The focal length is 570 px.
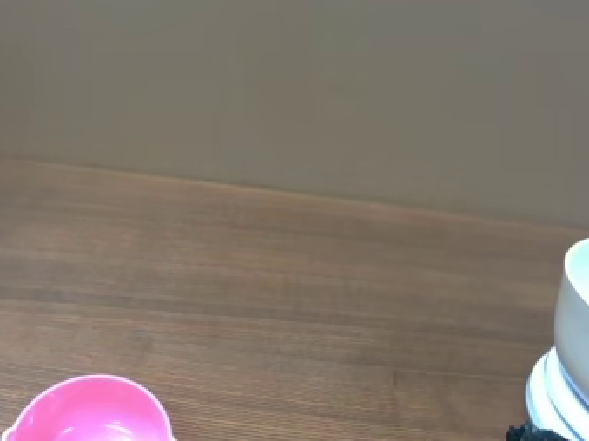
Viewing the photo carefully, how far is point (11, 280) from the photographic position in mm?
411

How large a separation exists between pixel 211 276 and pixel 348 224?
0.176 metres

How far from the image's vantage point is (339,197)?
63.1cm

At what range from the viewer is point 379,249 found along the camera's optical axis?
53.4cm

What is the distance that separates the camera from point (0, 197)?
1.725ft

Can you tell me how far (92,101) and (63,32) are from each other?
7.2cm

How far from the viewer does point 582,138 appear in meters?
0.606

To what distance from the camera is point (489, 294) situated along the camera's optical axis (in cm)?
48.9

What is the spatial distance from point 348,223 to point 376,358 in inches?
8.13

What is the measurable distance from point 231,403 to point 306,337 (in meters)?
0.087

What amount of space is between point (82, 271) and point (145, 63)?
0.805ft

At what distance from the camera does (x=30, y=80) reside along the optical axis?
0.582 m

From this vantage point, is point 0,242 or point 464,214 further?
point 464,214

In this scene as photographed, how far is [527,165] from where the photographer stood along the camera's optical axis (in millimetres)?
620

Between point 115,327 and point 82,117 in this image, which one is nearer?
point 115,327

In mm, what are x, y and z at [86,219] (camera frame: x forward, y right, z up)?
(510, -192, 1)

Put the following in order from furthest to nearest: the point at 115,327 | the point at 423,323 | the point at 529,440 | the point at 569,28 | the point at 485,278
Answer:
the point at 569,28, the point at 485,278, the point at 423,323, the point at 115,327, the point at 529,440

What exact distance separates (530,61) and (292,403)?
42.3cm

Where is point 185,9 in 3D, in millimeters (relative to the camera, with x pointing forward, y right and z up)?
(554, -107, 204)

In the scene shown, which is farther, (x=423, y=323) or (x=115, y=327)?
(x=423, y=323)

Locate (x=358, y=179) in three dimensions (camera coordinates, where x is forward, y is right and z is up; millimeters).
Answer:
(628, 69, 44)

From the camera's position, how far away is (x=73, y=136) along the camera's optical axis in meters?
0.608

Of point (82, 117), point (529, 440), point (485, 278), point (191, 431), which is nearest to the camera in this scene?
point (529, 440)
